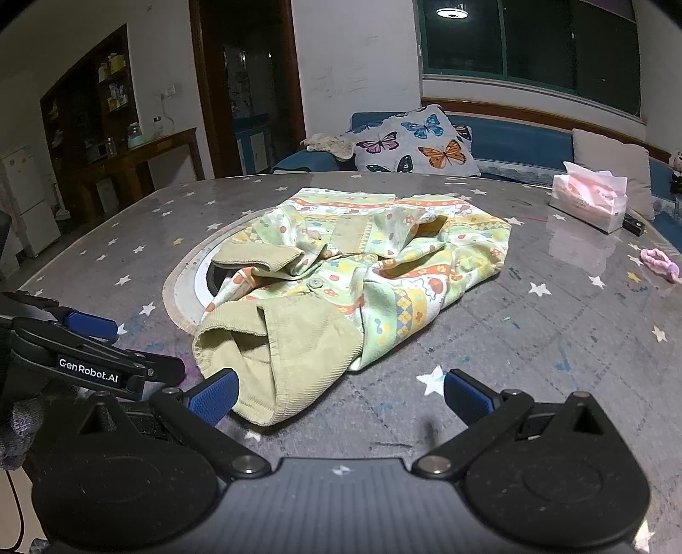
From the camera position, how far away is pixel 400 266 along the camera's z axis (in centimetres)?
24.6

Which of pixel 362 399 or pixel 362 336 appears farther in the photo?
pixel 362 336

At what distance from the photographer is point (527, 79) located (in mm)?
1748

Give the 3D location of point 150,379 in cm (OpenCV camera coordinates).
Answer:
(-11.8, 5.1, 16.6)

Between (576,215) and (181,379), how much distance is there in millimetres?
551

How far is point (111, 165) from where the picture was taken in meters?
1.632

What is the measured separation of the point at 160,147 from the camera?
1.842 metres

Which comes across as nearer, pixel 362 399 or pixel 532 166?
pixel 362 399

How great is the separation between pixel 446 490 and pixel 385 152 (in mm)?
1589

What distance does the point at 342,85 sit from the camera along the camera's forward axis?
1.703 meters

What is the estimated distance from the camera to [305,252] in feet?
0.997

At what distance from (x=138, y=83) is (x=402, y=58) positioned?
7.438 ft

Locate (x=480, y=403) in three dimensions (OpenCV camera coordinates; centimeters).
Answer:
(4.8, 3.7, 9.7)

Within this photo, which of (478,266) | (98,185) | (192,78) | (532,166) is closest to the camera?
(478,266)

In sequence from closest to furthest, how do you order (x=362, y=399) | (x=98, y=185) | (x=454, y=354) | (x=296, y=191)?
(x=362, y=399) → (x=454, y=354) → (x=296, y=191) → (x=98, y=185)

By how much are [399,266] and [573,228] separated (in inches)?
12.61

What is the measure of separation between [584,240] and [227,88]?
275.1cm

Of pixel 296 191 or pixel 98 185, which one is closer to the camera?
pixel 296 191

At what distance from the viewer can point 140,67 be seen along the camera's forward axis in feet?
5.944

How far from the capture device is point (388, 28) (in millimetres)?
1395

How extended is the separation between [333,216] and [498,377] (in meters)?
0.317

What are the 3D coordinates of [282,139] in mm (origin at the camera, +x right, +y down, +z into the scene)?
(-716, -1917, 3499)

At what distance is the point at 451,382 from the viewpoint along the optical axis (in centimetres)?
12.4
